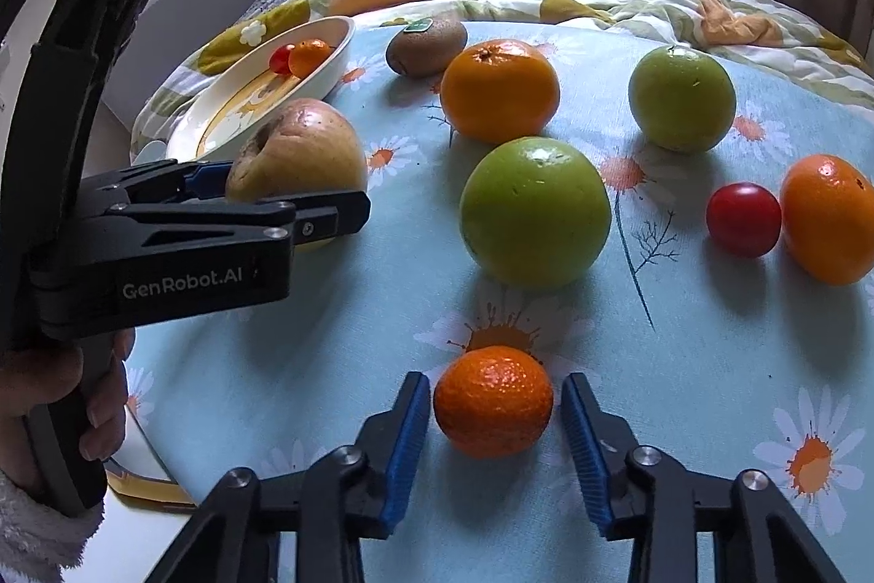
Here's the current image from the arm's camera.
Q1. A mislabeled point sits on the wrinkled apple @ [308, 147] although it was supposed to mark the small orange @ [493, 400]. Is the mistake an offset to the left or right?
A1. left

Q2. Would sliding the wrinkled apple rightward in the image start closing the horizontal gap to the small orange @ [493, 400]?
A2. yes

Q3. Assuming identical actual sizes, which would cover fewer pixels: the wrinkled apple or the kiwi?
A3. the kiwi

